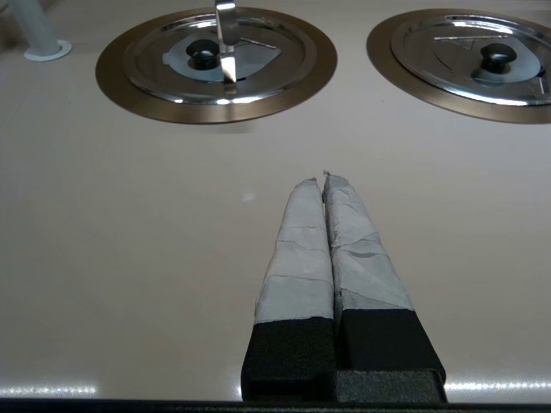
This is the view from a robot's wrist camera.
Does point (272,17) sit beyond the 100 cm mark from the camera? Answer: No.
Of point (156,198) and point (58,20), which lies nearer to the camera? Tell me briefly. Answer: That's point (156,198).
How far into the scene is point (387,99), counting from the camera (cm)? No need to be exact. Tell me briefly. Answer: 42 cm or so.
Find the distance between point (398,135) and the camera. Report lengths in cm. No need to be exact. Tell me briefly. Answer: Around 38 cm.
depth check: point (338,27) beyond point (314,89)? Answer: Yes.
